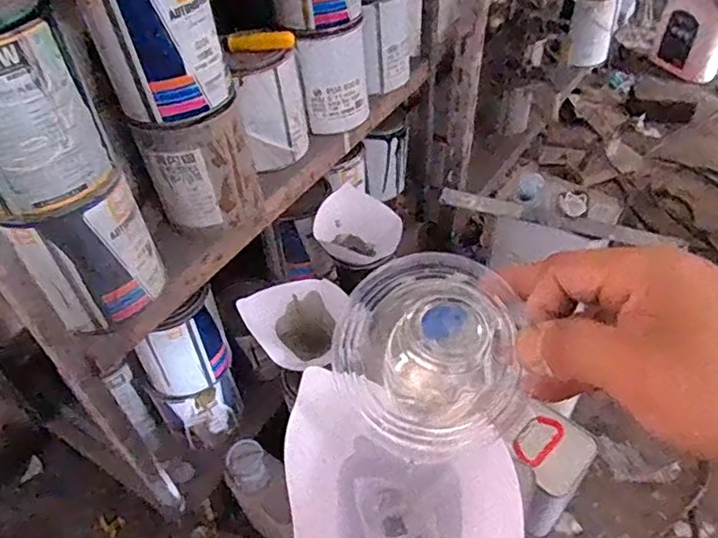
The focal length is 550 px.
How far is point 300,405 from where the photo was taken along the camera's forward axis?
0.972ft

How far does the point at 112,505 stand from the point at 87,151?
0.656m

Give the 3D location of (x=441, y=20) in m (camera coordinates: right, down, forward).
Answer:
(0.127, -0.384, 0.855)

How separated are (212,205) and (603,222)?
0.559 meters

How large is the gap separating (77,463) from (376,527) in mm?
774

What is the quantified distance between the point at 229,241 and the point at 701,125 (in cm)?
150.4

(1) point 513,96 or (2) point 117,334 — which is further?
(1) point 513,96

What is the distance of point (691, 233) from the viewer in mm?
1228

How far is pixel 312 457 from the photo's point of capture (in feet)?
0.956

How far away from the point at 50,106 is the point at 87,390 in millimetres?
260

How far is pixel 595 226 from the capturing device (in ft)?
2.602

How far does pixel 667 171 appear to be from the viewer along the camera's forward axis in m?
1.371

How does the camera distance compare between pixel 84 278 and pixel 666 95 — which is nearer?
pixel 84 278

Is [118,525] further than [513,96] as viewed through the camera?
No

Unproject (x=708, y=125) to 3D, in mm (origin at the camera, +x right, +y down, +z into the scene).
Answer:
(978, -401, 1554)

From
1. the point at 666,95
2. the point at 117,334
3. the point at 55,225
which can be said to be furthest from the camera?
the point at 666,95

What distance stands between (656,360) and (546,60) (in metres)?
1.448

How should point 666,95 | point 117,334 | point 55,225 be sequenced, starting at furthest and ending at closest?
1. point 666,95
2. point 117,334
3. point 55,225

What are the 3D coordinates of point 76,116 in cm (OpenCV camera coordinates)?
(-20.5, -11.1, 40.2)

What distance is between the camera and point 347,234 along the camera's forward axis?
0.754 metres

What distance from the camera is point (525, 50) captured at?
1356 mm

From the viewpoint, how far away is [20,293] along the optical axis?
0.420 meters

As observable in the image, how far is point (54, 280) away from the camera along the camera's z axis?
1.506 ft
